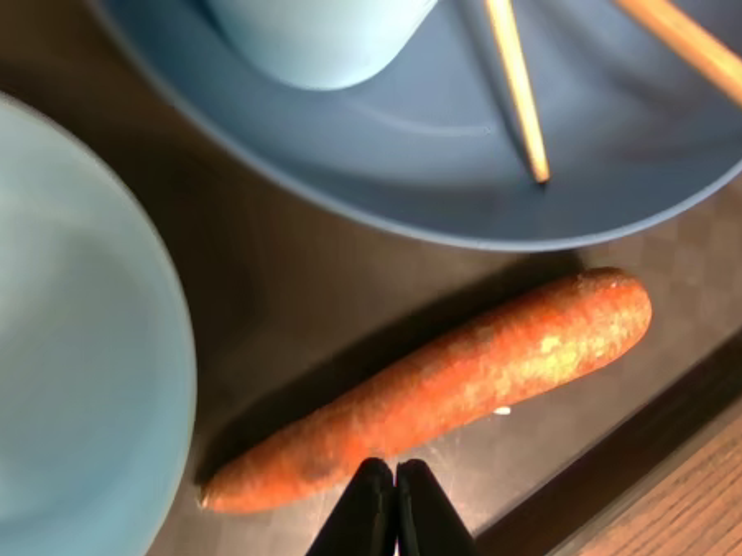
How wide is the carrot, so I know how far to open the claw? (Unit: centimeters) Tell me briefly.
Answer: Maybe 2.2 centimetres.
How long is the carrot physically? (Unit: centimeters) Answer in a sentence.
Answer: I make the carrot about 13.3 centimetres.
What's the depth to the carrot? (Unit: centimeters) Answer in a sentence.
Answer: Its depth is about 14.2 centimetres.
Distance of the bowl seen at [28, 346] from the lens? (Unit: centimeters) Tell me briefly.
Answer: Somewhere near 13.9 centimetres.
